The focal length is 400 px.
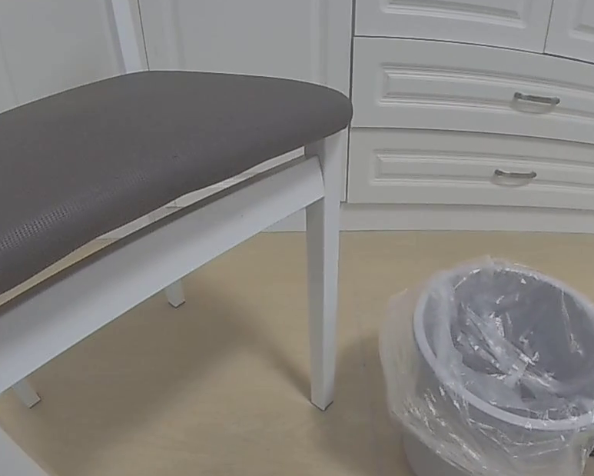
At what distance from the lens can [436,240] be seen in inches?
37.11

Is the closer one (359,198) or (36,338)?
(36,338)

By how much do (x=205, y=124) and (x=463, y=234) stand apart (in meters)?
0.851

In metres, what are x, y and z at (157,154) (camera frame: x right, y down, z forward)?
(-0.078, -0.048, 0.220)

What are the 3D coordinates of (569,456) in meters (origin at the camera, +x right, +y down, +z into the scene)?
(0.240, 0.185, 0.268)

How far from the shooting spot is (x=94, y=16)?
702 millimetres

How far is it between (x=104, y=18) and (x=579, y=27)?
95.0 cm

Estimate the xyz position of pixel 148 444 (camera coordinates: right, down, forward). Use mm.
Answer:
(-222, 293, 513)

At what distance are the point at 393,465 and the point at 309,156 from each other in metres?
0.413

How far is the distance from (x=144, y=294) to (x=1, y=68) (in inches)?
33.19

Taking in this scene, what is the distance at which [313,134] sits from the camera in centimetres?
29.9

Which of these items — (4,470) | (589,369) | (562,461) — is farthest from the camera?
(589,369)

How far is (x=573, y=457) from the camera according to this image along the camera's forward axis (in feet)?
0.883

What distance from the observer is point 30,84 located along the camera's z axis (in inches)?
30.10

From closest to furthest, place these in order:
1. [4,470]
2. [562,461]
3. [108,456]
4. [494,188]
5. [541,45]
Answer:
[4,470], [562,461], [108,456], [541,45], [494,188]

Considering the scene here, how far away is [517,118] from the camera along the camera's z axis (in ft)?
2.580

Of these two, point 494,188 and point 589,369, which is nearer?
point 589,369

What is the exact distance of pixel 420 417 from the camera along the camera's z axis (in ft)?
1.043

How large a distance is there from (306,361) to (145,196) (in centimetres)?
49.7

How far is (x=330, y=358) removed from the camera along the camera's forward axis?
1.653 ft

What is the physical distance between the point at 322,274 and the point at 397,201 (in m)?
0.568

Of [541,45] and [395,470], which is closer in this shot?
[395,470]

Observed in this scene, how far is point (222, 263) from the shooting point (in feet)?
2.944
